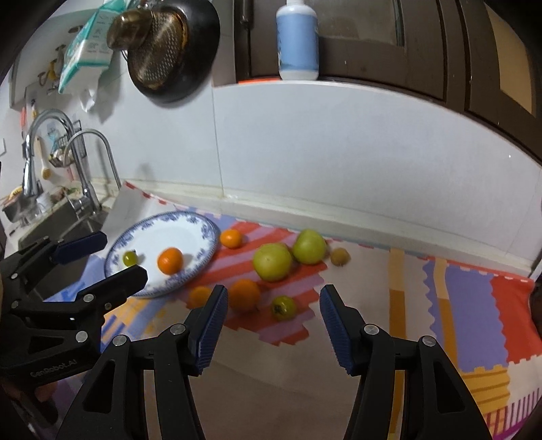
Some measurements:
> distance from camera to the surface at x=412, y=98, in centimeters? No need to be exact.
18 centimeters
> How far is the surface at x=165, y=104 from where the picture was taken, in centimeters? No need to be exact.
31 centimeters
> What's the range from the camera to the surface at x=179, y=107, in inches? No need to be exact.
12 inches
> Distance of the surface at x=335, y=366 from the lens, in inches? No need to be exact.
7 inches
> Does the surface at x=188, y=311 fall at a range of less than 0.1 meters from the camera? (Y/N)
N
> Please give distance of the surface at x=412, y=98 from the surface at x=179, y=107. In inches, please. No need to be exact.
15 inches
